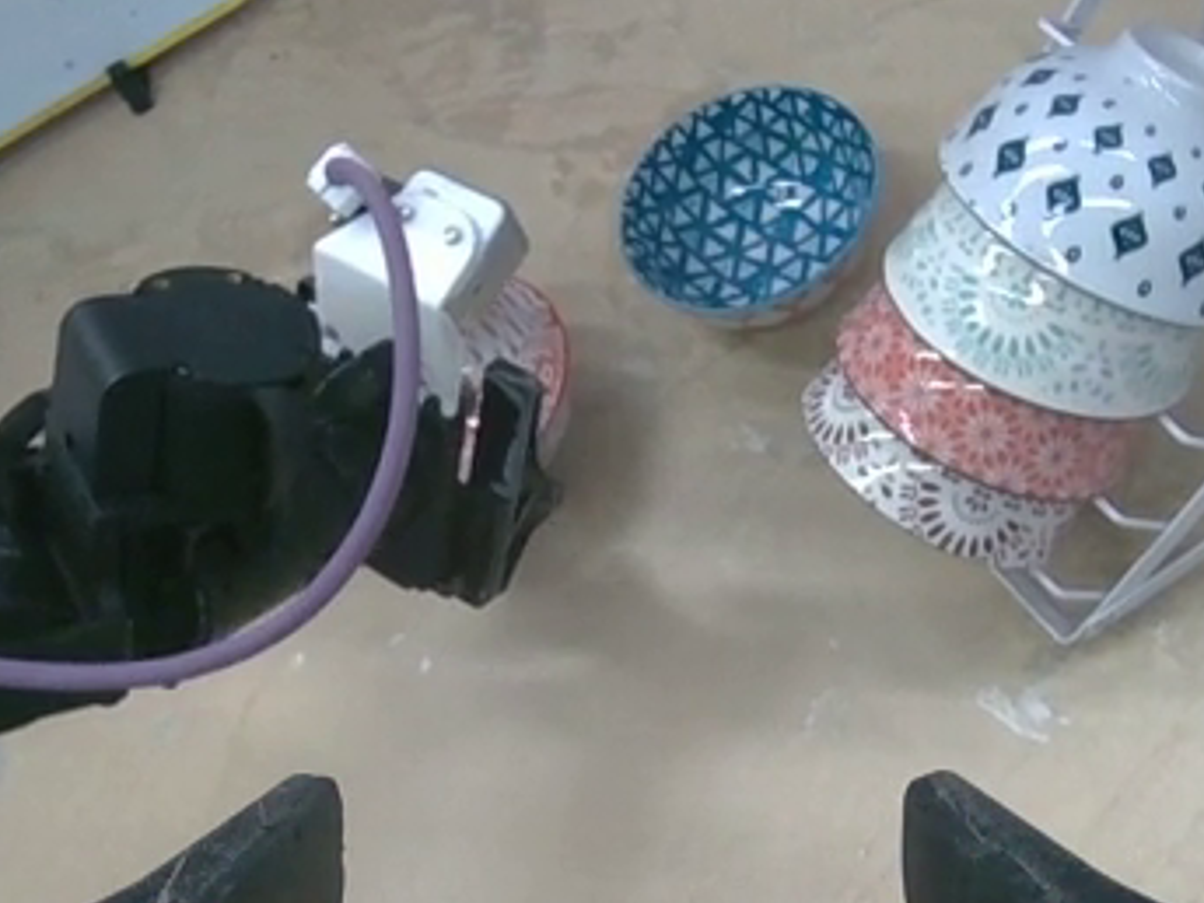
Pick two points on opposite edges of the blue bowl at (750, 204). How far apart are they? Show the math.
Actual size ≈ 11.1 cm
Edge pixels: (694, 314), (806, 89)
Apparent size = sqrt((806 - 694)^2 + (314 - 89)^2) = 251 px
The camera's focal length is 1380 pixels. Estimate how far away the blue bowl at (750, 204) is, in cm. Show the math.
Distance from the camera = focal length * actual size / apparent size = 1380 * 11.1 / 251 = 61.0 cm
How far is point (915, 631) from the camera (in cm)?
56.6
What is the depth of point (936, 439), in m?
0.460
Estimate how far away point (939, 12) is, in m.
0.664
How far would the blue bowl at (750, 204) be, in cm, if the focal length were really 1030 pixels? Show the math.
Distance from the camera = focal length * actual size / apparent size = 1030 * 11.1 / 251 = 45.5 cm
